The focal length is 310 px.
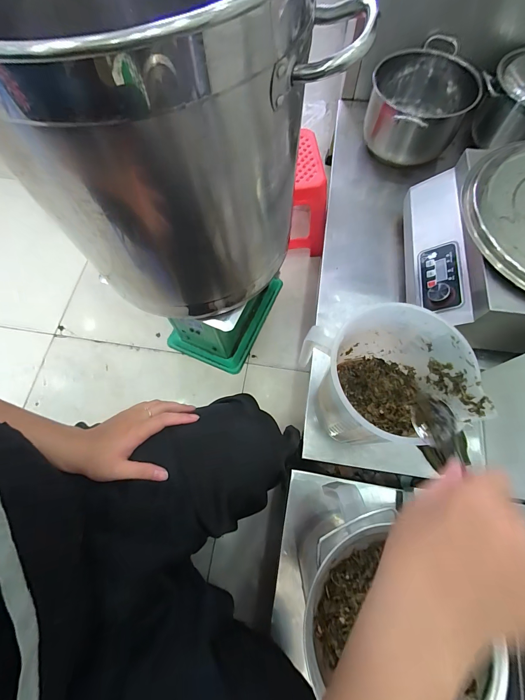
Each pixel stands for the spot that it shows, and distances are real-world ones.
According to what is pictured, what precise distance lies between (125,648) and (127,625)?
0.02 metres

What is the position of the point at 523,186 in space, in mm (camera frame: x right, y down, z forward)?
(513, -322, 612)

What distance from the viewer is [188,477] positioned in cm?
38.5

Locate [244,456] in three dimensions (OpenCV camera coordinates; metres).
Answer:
(-0.024, 0.137, 0.401)

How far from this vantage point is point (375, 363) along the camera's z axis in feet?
1.96

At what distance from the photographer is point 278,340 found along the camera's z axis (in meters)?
0.91

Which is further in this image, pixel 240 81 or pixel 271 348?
pixel 271 348

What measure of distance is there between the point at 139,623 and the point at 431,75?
135.7 centimetres

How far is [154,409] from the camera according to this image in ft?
1.36

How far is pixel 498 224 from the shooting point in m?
0.57

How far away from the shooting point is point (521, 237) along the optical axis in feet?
1.86

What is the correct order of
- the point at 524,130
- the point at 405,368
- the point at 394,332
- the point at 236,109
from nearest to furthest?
the point at 236,109 → the point at 394,332 → the point at 405,368 → the point at 524,130

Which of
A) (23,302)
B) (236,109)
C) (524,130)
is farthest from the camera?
(23,302)

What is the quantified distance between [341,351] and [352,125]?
84.7 centimetres

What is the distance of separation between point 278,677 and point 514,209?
0.87 m

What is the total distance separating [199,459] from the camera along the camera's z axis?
39.5cm

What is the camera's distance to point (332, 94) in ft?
4.50

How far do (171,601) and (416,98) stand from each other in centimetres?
127.7

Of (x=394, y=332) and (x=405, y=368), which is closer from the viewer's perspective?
(x=394, y=332)

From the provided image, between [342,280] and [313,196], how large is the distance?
256 millimetres

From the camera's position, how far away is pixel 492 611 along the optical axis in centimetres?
17.0

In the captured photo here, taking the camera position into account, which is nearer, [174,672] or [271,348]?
[174,672]

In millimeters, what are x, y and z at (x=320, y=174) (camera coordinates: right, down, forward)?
(155, -470, 835)
